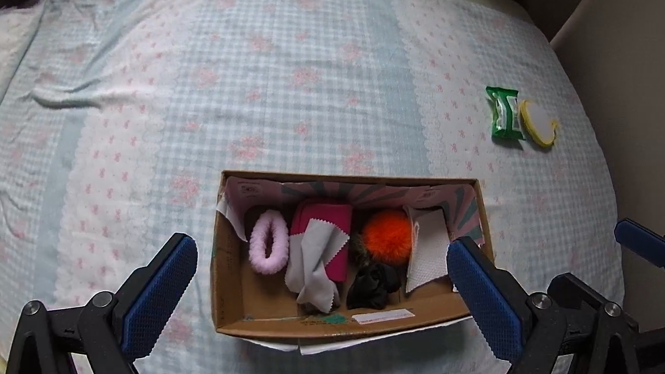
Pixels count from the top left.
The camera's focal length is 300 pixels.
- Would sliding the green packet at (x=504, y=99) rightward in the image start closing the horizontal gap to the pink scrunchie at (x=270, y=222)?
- no
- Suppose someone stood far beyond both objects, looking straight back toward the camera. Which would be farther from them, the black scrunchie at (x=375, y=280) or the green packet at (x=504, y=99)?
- the black scrunchie
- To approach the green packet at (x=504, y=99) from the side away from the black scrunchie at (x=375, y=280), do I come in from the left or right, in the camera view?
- right
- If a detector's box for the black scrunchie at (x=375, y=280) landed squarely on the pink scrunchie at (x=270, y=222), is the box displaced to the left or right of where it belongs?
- left
